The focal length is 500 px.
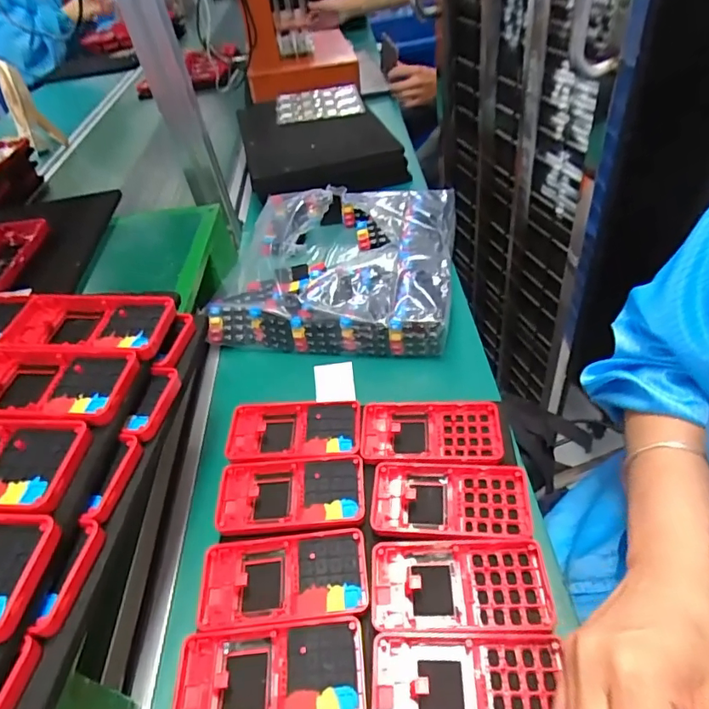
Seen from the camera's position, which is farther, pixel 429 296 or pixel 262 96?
pixel 262 96

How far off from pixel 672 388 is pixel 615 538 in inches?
5.04

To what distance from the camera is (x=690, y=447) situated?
338 mm

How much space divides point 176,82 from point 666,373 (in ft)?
1.979

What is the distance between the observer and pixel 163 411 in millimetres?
361

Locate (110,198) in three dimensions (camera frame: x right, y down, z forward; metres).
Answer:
(-0.332, -0.213, 0.686)

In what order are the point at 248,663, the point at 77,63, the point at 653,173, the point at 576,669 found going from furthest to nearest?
1. the point at 77,63
2. the point at 653,173
3. the point at 248,663
4. the point at 576,669

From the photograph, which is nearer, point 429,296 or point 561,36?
point 429,296

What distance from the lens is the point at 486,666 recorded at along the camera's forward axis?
31.3 cm

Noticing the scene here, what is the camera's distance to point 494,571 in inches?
13.94

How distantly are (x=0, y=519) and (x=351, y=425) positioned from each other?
0.269m

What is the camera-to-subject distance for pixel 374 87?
4.238 ft

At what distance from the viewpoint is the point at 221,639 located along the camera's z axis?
13.29 inches

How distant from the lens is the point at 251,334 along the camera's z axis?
0.575m

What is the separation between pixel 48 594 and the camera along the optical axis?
0.887 feet

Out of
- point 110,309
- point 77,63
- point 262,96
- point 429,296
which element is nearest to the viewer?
point 110,309

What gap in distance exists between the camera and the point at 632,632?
0.775ft

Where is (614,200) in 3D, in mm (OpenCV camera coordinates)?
(340, -202, 645)

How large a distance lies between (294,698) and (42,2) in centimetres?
274.4

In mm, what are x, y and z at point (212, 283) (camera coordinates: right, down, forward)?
(-170, -84, 596)

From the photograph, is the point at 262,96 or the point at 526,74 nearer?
the point at 526,74

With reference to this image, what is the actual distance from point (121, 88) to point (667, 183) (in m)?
1.439

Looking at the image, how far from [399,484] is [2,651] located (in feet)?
0.918
